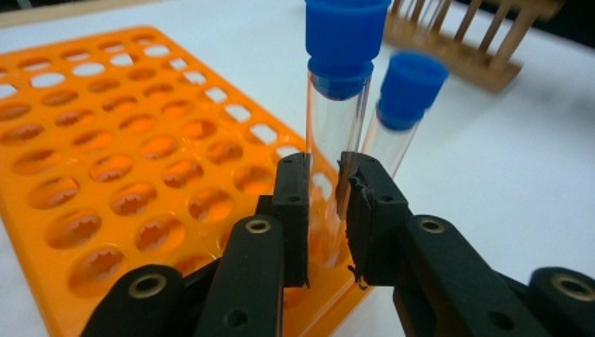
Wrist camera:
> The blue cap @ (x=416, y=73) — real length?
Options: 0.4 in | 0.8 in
0.8 in
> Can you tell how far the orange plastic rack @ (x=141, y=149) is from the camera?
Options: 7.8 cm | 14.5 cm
14.5 cm
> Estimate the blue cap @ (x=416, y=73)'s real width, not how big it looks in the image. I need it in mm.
13 mm
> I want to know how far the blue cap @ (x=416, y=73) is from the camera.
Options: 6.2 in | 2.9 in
2.9 in
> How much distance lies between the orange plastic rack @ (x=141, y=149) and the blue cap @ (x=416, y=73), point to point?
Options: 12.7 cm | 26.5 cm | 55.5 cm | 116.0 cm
12.7 cm
